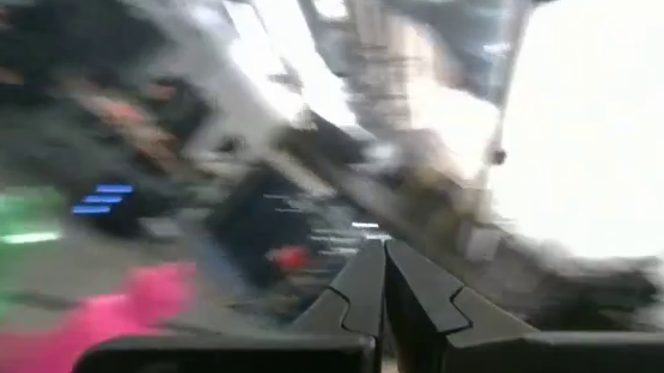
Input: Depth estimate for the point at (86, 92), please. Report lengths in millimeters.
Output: 3336 mm
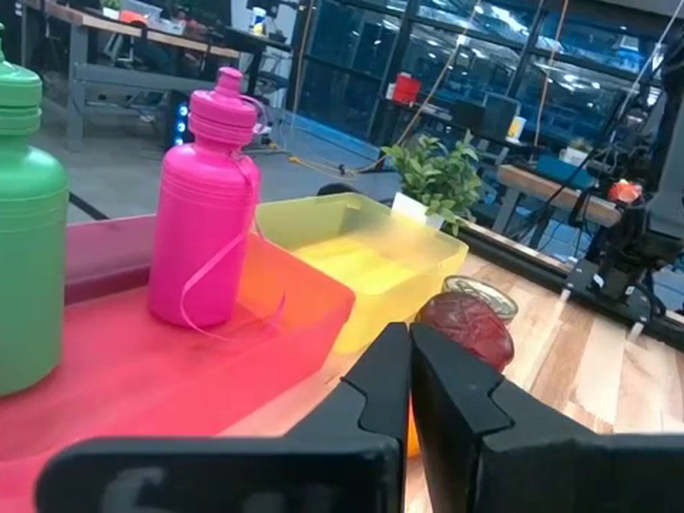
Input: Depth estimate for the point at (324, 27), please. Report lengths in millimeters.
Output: 4909 mm
